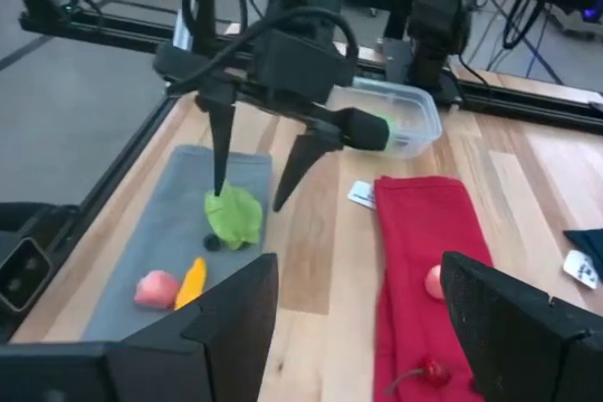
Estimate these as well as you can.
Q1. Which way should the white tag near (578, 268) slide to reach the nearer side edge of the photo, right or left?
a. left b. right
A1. b.

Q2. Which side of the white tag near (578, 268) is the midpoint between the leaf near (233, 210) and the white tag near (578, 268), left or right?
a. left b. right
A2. a.

